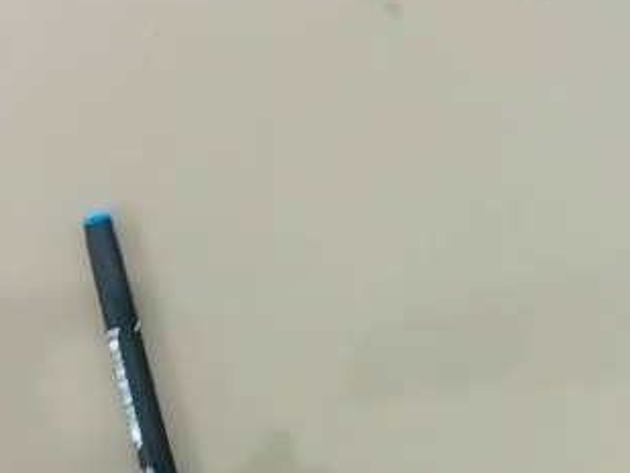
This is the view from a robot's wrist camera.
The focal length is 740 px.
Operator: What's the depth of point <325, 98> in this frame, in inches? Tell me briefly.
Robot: Around 9.2 inches.
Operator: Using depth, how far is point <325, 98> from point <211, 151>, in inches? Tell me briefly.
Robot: About 1.6 inches.
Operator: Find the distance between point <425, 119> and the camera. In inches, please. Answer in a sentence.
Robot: The depth is 9.4 inches.
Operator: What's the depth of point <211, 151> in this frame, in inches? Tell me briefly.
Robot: Around 9.0 inches.
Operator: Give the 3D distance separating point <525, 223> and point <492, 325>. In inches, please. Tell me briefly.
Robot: Close to 1.4 inches.
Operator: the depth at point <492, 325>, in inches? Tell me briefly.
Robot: Around 9.3 inches.
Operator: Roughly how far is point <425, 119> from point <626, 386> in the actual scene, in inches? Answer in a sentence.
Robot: The distance is about 4.6 inches.
